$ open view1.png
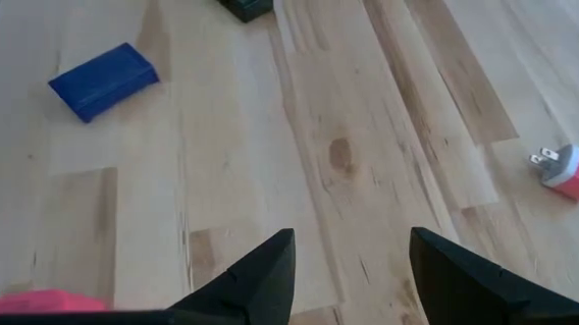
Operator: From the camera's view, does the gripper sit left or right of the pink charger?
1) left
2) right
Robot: 2
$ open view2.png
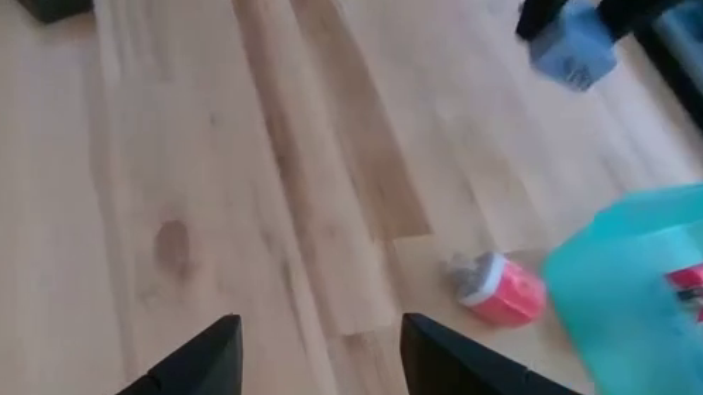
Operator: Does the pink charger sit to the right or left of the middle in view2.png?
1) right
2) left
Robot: 1
